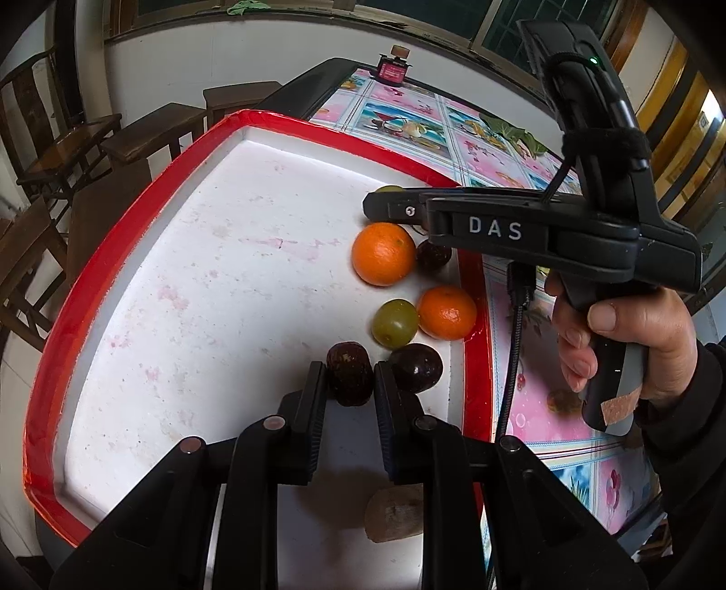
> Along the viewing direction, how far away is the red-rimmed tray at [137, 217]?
It's 0.118 m away.
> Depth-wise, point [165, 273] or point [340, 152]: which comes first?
Point [165, 273].
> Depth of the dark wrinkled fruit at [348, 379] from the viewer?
I'd say 0.116 m.
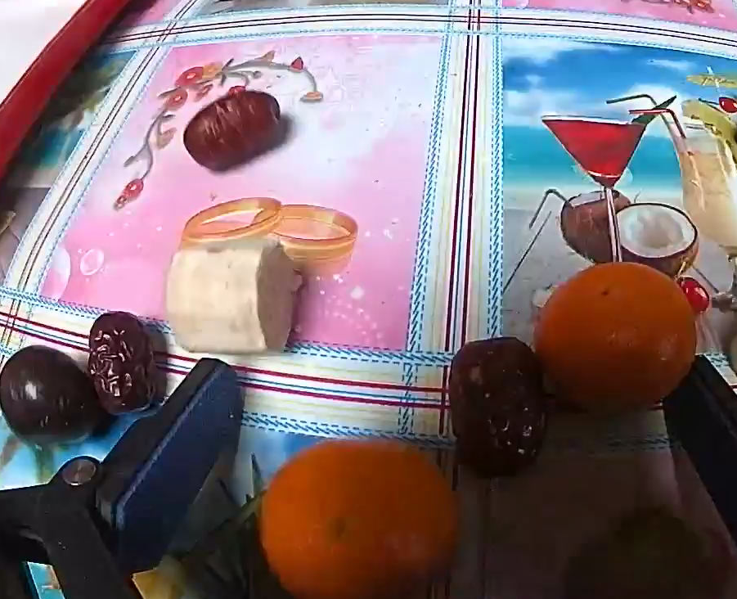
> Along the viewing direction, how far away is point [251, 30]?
It's 0.193 m away.
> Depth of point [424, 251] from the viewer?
I'd say 0.133 m.
